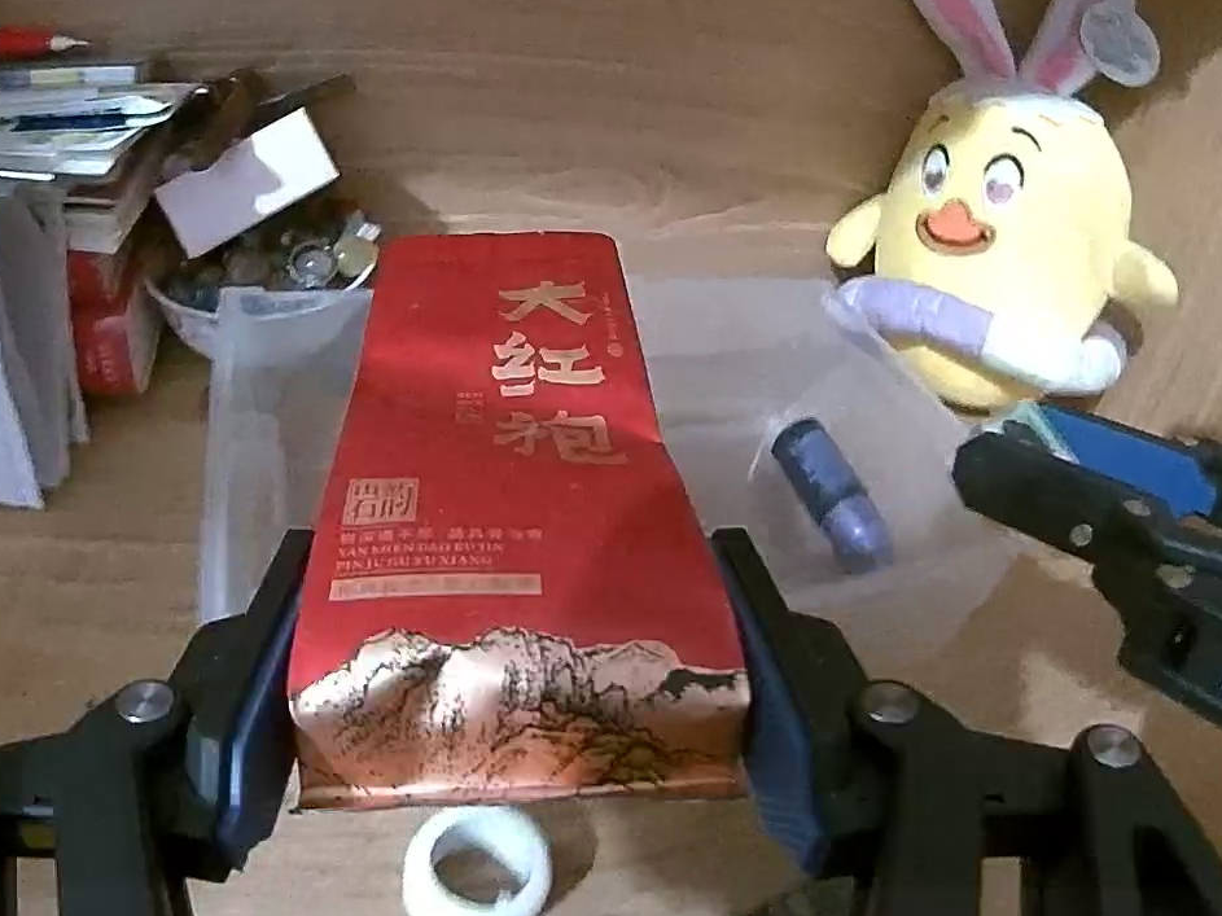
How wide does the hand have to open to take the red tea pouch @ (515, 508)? 2.1 in
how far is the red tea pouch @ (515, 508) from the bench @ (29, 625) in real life 8.7 in
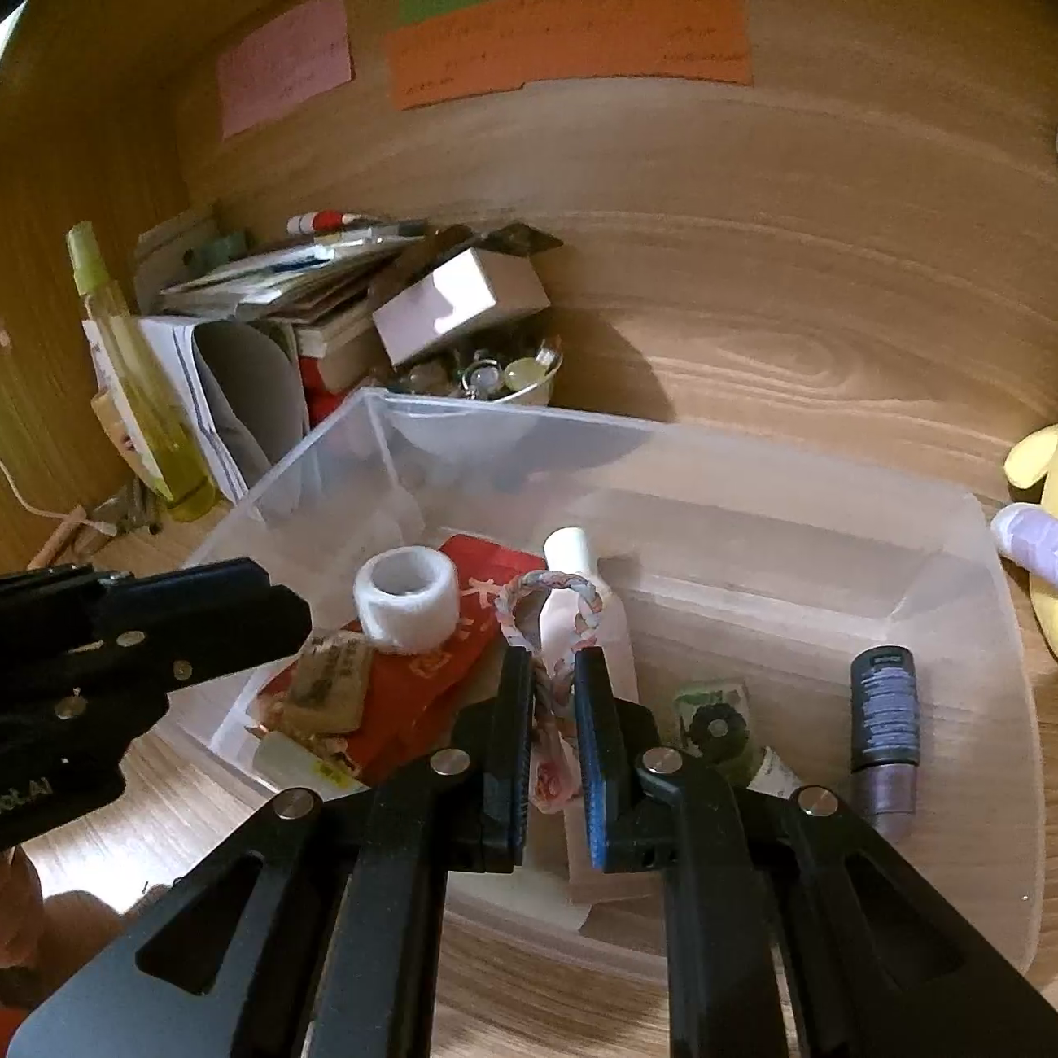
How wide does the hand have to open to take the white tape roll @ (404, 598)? 1.5 in
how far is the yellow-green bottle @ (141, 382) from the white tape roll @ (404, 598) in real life 9.3 in
